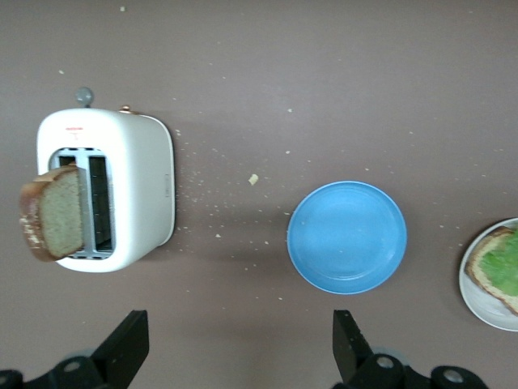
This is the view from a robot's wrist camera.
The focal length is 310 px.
Q: Against the slice at 51,222, is the plate at 348,228 farther from or nearer to the camera? Pick farther or closer.
a. closer b. farther
A: b.
Q: Looking at this image, is the toaster at 119,149 placed to the right or the left of the plate at 348,228?
a. left b. right
A: a.
Q: Which way, left or right, should the slice at 51,222 be dragged across the image to reach the plate at 348,228?
a. left b. right
A: b.
Q: If the robot picked up the toaster at 119,149, which way would it have to carry it in the image to reach the slice at 51,222, down or up?
a. down b. up
A: a.
